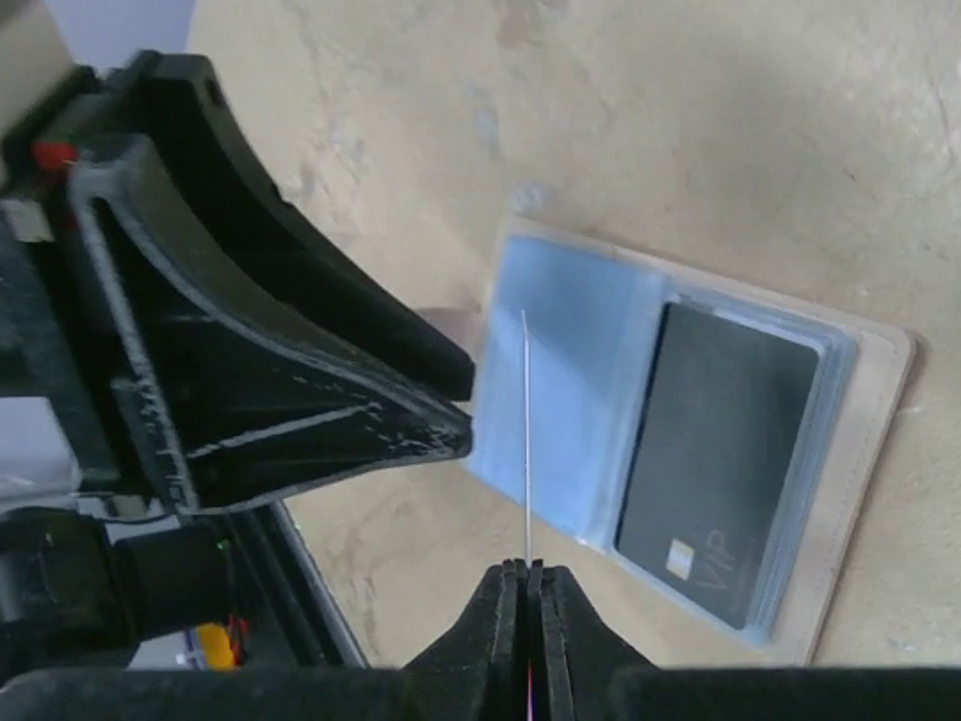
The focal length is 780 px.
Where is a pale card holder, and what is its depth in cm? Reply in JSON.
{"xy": [714, 388], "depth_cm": 22.5}
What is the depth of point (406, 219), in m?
0.344
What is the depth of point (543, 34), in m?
0.276
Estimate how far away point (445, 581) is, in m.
0.347
